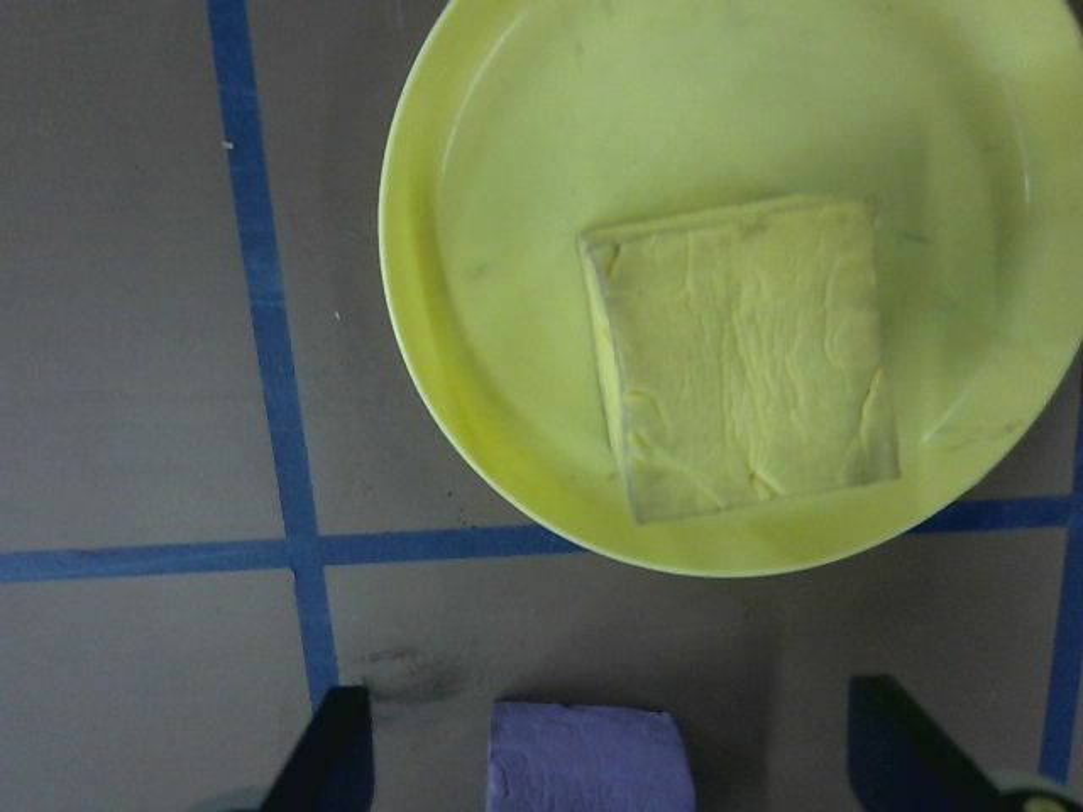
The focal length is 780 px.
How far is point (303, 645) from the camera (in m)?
0.247
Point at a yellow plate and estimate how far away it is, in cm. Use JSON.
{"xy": [554, 119], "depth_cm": 20.6}
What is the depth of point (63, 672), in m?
0.250
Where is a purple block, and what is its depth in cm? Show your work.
Position in the image: (559, 757)
Opposite edges: (489, 757), (684, 757)
Size in the image = 684 - 489 = 195 px
Actual size ~ 5.8 cm
Depth = focal length * actual size / size in the image = 780 * 5.8 / 195 = 23.2 cm
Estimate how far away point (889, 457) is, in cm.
16.6
